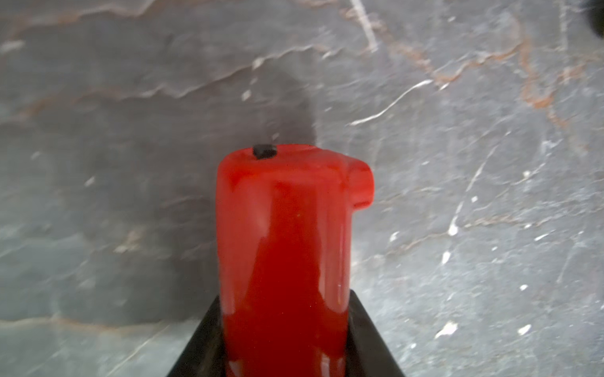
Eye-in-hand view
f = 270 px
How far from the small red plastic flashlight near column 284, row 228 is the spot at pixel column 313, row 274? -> 1.3 cm
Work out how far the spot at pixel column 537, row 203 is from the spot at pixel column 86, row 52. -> 17.8 cm
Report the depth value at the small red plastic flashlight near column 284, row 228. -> 6.1 cm
